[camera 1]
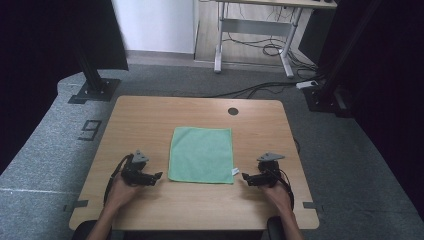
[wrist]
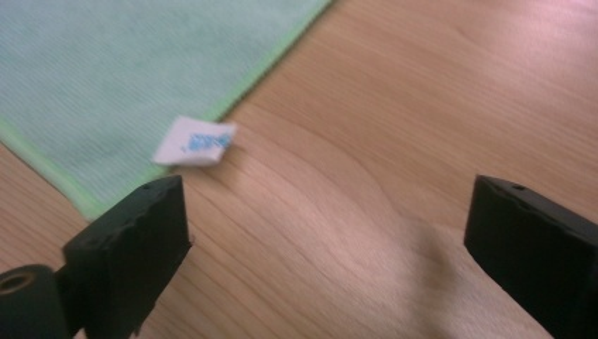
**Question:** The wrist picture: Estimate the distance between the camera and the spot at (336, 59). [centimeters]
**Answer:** 15.5 centimeters

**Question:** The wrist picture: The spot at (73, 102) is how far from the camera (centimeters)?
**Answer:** 14.9 centimeters

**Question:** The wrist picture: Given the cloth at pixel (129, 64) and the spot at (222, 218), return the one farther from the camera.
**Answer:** The cloth at pixel (129, 64)

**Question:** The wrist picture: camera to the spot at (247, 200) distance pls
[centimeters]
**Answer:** 12.3 centimeters

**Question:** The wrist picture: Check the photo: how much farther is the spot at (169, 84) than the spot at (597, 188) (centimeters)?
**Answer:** 3.3 centimeters

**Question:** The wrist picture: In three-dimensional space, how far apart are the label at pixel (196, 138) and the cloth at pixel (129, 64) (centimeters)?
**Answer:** 6.7 centimeters

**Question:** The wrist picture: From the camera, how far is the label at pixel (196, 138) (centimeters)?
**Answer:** 13.3 centimeters

